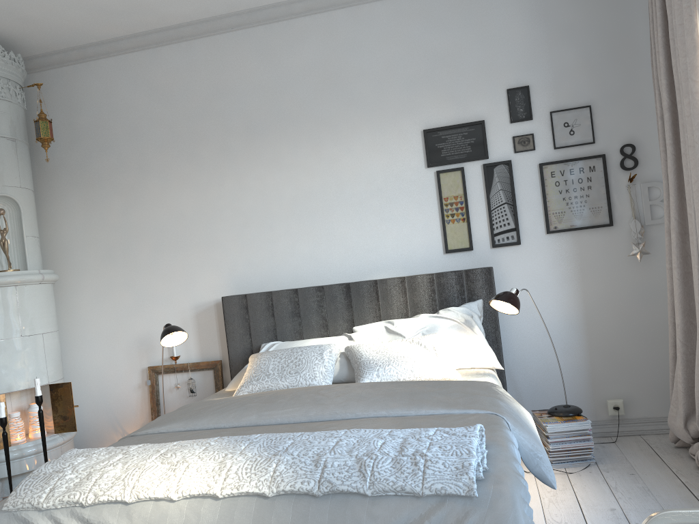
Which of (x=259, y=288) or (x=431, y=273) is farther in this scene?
(x=259, y=288)

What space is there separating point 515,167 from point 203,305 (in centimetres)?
217

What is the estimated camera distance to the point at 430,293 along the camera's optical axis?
3.54 metres

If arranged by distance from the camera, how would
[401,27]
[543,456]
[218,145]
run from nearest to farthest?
[543,456], [401,27], [218,145]

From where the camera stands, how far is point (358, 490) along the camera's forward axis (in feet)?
5.21

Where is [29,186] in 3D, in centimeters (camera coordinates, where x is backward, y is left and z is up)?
(-390, 206, 56)

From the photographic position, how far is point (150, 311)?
13.5 feet

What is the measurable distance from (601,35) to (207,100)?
2439 mm

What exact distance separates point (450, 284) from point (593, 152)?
44.2 inches

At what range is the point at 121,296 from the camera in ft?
13.6

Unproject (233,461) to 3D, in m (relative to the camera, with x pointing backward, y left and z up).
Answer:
(-1.77, 0.34, -0.55)

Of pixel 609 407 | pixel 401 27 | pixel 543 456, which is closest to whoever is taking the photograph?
pixel 543 456

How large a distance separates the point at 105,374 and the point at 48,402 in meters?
0.45

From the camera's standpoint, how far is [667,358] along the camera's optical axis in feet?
11.3

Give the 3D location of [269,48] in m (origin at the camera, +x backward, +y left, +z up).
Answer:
(-3.88, 0.51, 1.44)

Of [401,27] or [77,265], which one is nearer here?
[401,27]

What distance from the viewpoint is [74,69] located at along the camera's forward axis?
164 inches

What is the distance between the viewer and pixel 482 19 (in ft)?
11.8

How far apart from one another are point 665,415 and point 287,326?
225 centimetres

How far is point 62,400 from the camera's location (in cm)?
378

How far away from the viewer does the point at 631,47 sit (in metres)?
3.43

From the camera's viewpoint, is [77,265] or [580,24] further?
[77,265]

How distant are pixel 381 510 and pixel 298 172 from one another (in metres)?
2.64
